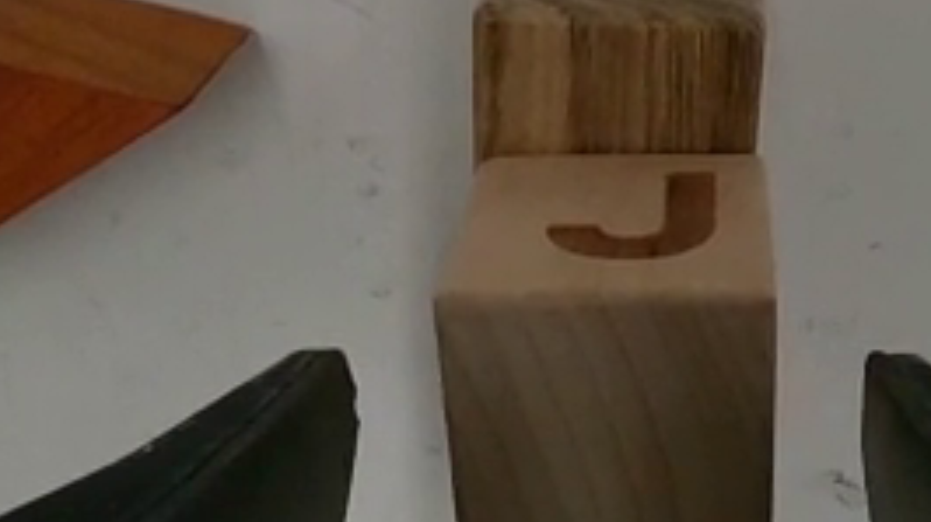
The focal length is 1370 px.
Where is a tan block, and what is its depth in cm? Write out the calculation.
Pixel: (607, 292)
Opposite edges: (438, 353), (771, 358)
Size in the image = √((771 − 438)² + (358 − 353)²) = 333 px
Actual size ≈ 2.9 cm
Depth = focal length × actual size / size in the image = 1370 × 2.9 / 333 = 11.9 cm
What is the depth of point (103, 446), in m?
0.216
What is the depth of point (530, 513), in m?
0.128
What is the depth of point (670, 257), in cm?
12.4
